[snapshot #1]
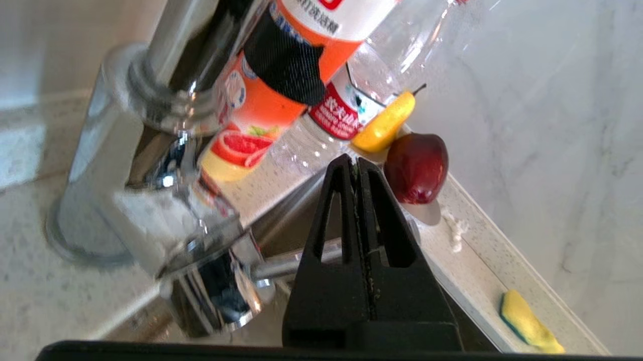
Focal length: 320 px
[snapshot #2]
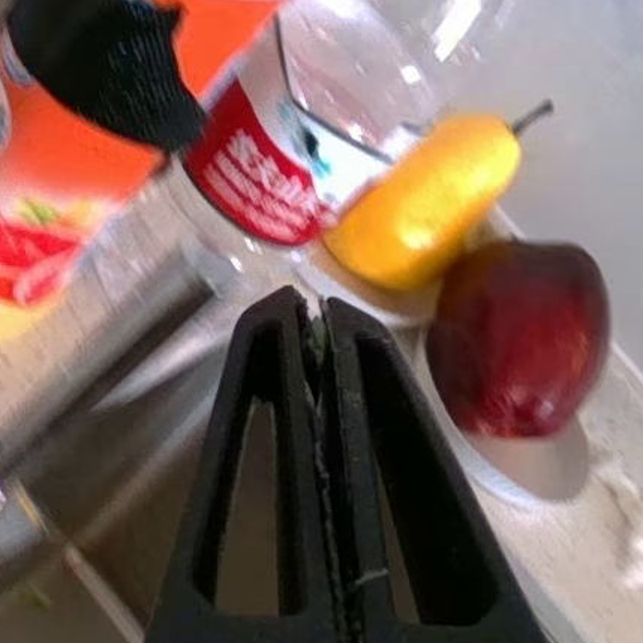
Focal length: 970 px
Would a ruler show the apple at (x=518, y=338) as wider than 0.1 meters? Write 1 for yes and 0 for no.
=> 0
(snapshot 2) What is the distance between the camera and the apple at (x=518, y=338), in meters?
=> It's about 0.390 meters away.
